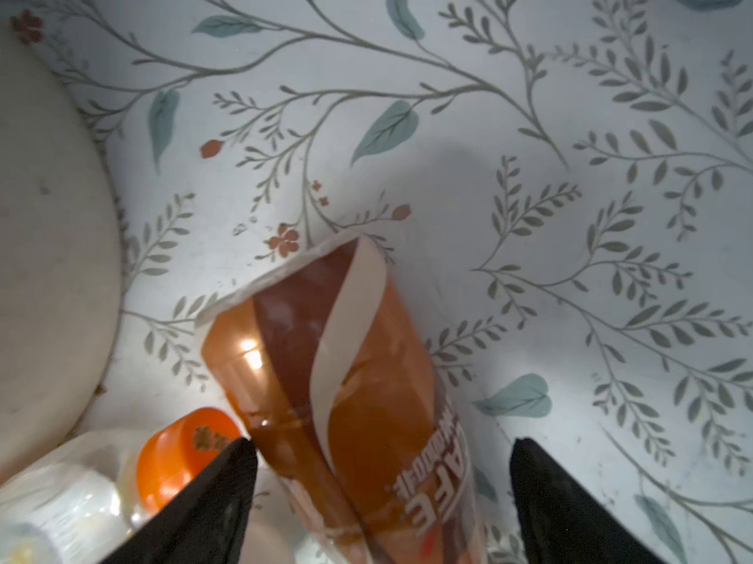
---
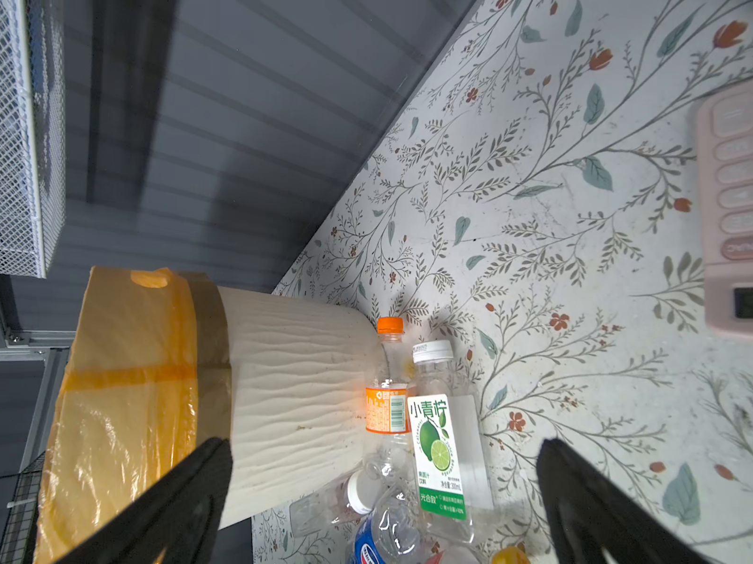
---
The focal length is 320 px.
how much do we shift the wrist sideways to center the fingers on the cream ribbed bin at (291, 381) left by 8.9 centimeters
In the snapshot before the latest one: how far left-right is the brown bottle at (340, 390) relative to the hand left by 0.9 centimeters
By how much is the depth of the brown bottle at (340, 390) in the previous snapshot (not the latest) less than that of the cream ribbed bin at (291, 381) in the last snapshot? 24.2 centimeters
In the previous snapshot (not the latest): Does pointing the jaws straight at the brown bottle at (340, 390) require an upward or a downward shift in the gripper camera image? up
